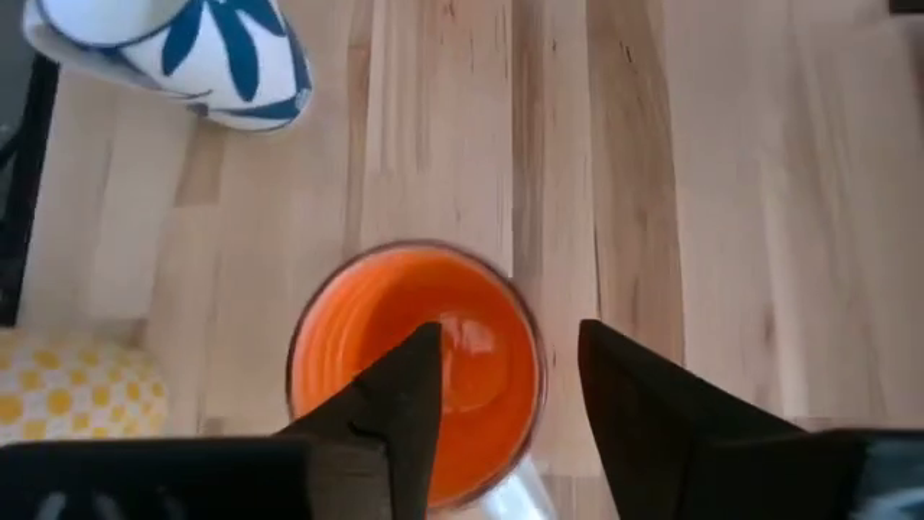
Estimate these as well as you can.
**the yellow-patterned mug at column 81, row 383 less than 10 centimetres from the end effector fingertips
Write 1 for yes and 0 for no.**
0

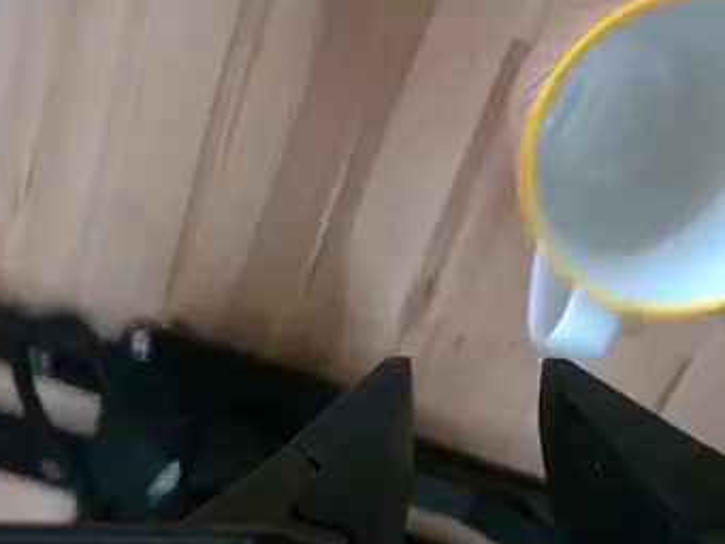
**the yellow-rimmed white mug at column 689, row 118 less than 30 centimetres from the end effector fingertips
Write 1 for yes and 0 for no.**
1

